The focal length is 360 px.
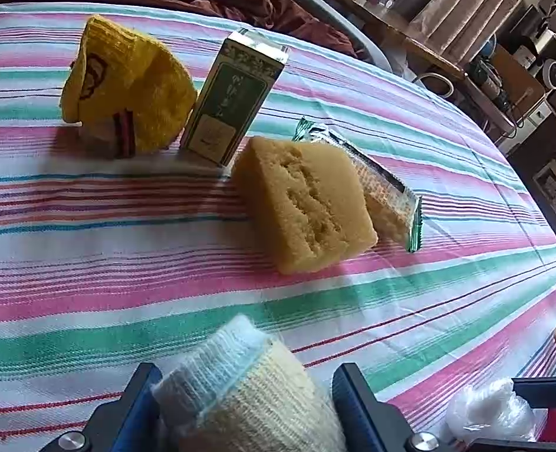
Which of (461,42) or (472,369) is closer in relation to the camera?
(472,369)

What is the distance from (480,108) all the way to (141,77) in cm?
177.9

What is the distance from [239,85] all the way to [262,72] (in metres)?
0.01

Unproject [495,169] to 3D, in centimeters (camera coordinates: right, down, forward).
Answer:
(37.0, -10.6, 53.5)

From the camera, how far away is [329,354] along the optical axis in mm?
155

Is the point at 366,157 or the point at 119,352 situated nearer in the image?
the point at 119,352

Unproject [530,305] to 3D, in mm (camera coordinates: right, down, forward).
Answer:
(263, 71, 303)

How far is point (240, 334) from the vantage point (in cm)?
9.9

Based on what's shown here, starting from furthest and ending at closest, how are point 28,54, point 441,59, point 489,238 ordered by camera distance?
1. point 441,59
2. point 489,238
3. point 28,54

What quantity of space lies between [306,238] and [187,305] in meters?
0.06

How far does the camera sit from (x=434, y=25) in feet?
4.36

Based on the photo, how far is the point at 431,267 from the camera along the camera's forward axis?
0.24 m

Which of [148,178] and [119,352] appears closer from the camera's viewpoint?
[119,352]

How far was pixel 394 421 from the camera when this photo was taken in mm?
82

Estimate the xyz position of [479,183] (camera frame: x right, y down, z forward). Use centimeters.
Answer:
(26.7, -6.4, 42.8)

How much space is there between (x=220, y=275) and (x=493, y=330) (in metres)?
0.22

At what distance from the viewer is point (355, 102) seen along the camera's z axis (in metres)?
0.37

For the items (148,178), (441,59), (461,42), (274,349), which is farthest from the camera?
(461,42)

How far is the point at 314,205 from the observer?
170 millimetres

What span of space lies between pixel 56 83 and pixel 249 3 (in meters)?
0.45

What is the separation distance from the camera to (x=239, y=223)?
0.585ft

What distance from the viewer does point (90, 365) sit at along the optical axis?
10.4 cm

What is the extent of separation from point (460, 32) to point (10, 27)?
1.72 meters
